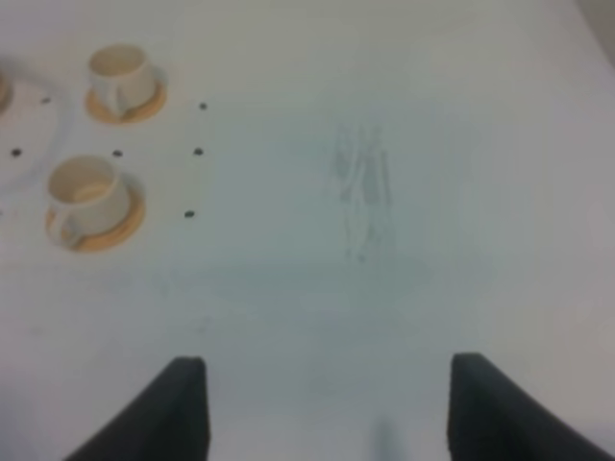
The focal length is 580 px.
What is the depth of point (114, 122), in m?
0.532
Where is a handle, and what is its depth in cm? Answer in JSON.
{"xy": [61, 225], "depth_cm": 41.6}
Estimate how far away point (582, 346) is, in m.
0.386
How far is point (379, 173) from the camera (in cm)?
49.0
